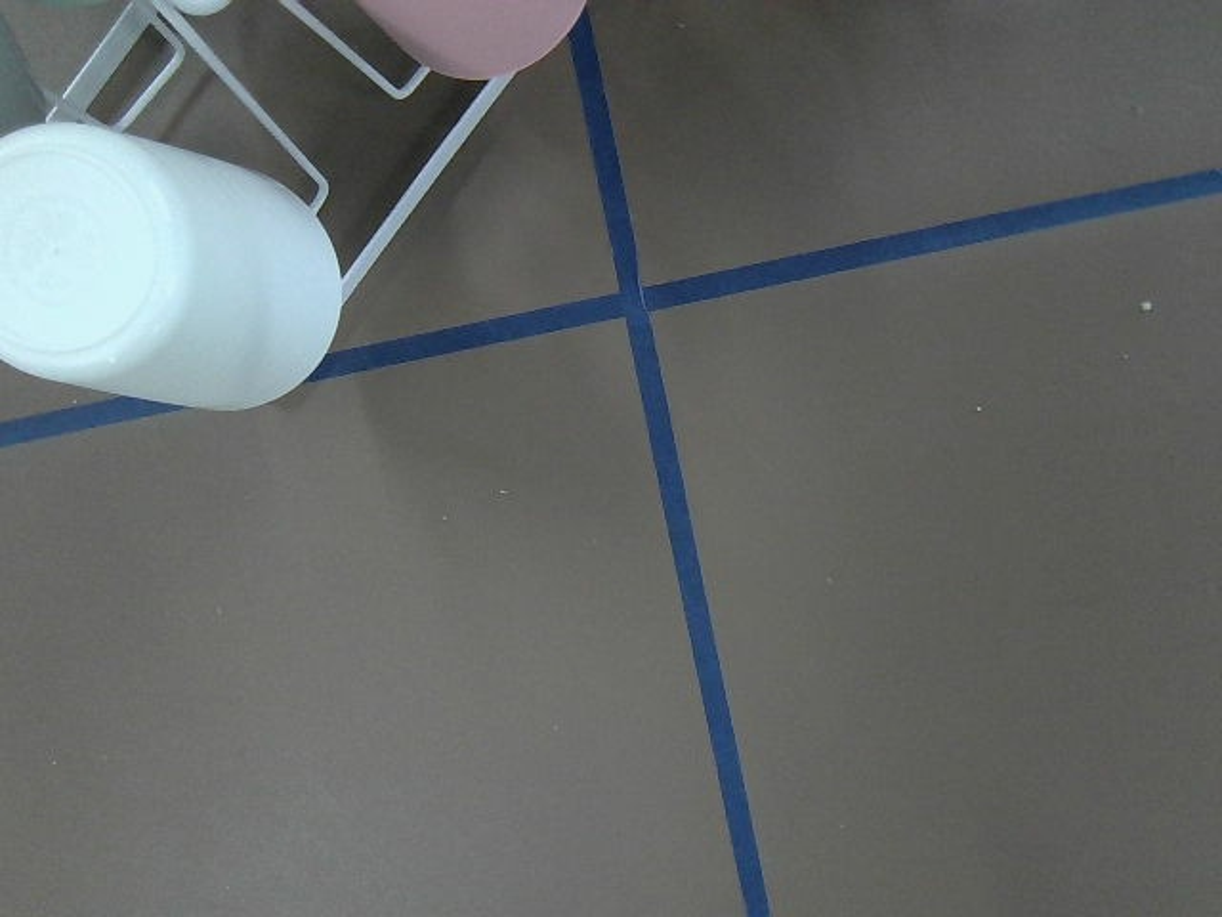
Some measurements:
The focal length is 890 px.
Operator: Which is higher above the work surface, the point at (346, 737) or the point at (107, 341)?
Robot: the point at (107, 341)
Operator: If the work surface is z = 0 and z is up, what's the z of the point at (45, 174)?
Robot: 6.3 inches
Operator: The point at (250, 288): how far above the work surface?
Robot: 5.2 inches
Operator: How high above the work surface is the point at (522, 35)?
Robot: 3.0 inches
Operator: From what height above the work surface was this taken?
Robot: 14.0 inches
